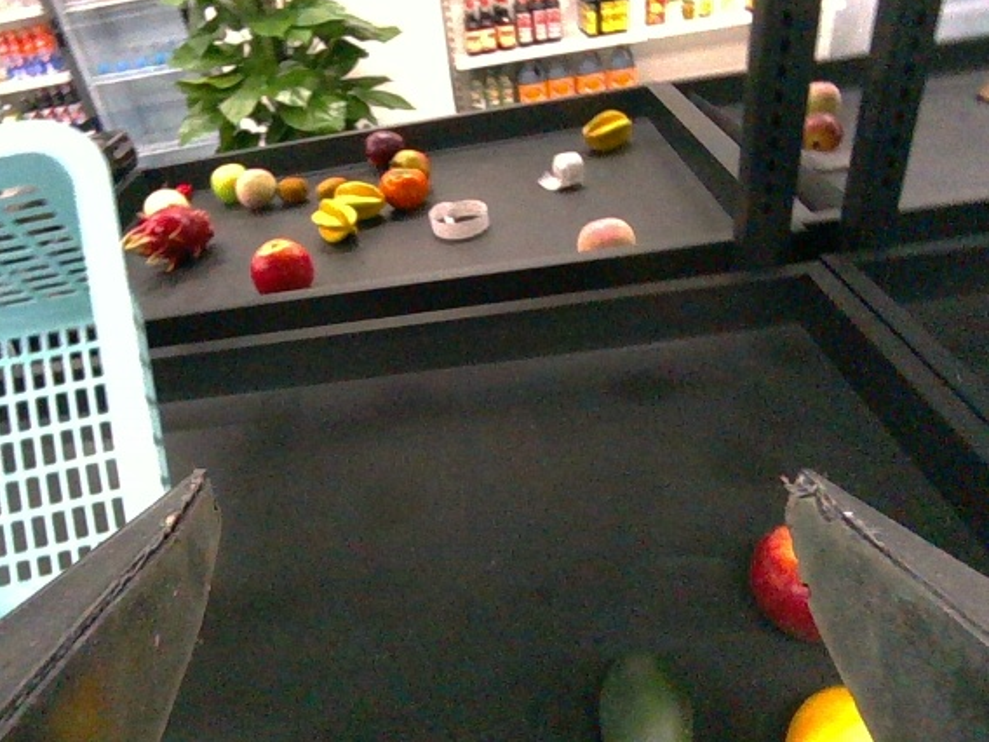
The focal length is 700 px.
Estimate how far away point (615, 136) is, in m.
1.300
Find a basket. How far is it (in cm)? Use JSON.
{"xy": [20, 450], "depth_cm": 47.9}
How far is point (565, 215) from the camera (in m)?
1.115
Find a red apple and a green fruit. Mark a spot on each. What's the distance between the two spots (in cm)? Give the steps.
Red apple: pixel (782, 594), depth ≈ 47.4 cm
Green fruit: pixel (643, 706), depth ≈ 42.5 cm
Offset in the image plane ≈ 12.2 cm
Depth offset = 47.4 − 42.5 = 4.9 cm
Distance = √(offset in the image plane² + depth offset²) = √(12.2² + 4.9²) = 13.1 cm
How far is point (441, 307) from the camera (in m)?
0.888
